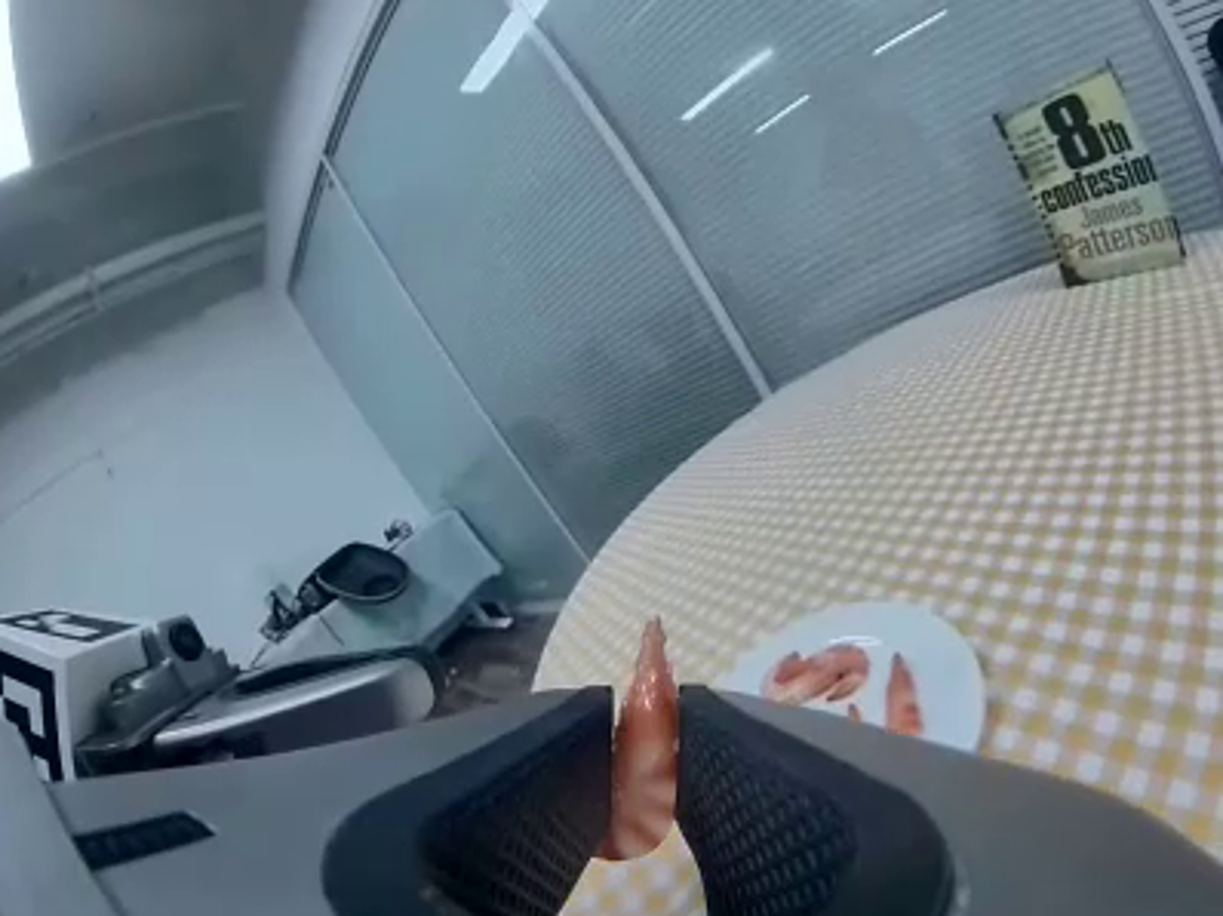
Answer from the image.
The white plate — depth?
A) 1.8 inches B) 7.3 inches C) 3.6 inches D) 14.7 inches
B

